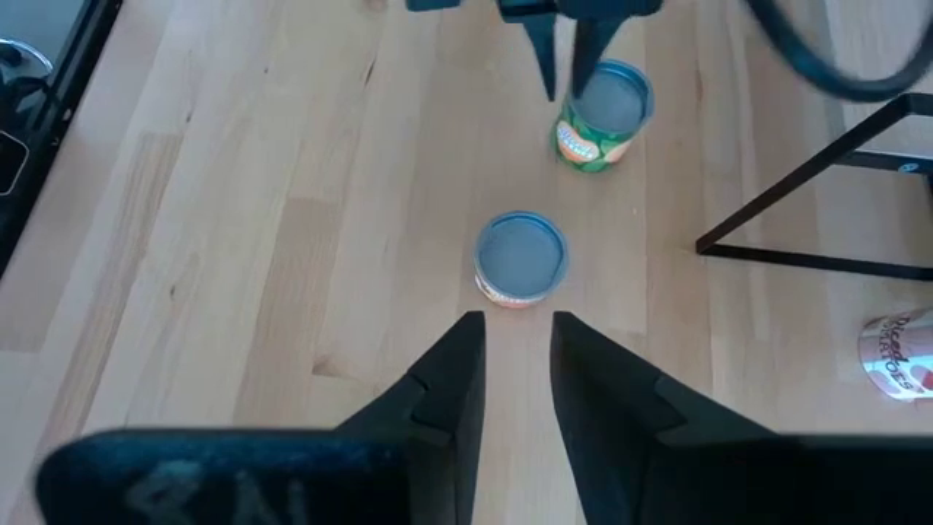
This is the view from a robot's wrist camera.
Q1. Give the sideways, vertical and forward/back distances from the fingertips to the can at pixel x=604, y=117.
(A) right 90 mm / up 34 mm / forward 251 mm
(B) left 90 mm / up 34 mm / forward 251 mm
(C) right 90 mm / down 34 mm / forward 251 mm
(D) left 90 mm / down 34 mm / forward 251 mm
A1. A

